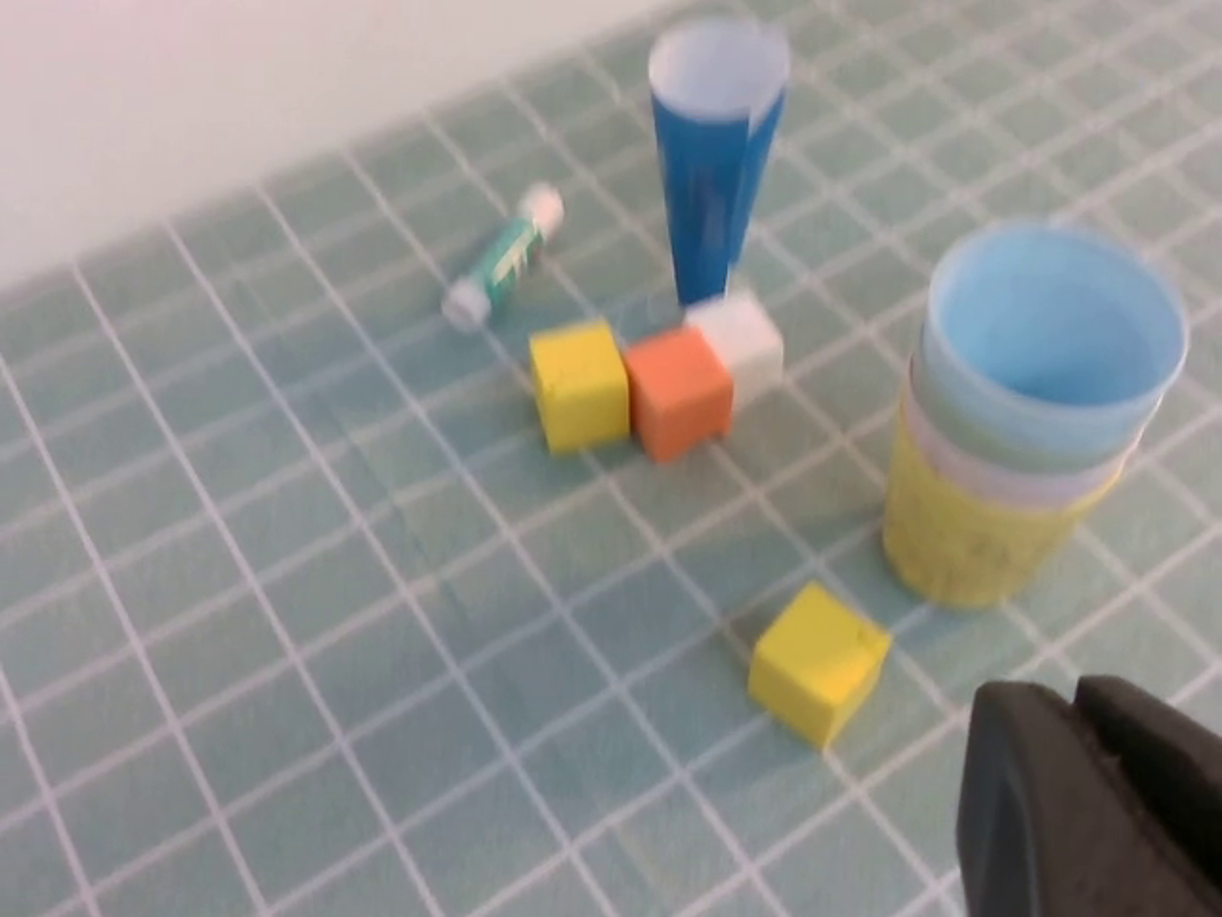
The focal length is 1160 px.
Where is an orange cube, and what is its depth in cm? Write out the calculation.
Location: (680, 390)
Edges: (650, 339), (700, 439)
Apparent size = √((700 − 650)² + (439 − 339)²) = 112 px
Actual size ≈ 4.8 cm
Depth = focal length × actual size ÷ apparent size = 1160 × 4.8 ÷ 112 = 49.7 cm
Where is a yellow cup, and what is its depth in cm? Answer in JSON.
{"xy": [961, 549], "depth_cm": 40.5}
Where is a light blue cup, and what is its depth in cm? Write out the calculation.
Location: (1054, 339)
Edges: (1027, 468), (1077, 229)
Apparent size = √((1077 − 1027)² + (468 − 229)²) = 244 px
Actual size ≈ 8.1 cm
Depth = focal length × actual size ÷ apparent size = 1160 × 8.1 ÷ 244 = 38.5 cm
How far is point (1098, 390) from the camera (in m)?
0.394
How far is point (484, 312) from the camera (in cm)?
53.4
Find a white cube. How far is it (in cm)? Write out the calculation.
Location: (736, 325)
Edges: (716, 299), (767, 391)
Apparent size = √((767 − 716)² + (391 − 299)²) = 105 px
Actual size ≈ 4.7 cm
Depth = focal length × actual size ÷ apparent size = 1160 × 4.7 ÷ 105 = 51.9 cm
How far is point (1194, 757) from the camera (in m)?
0.096
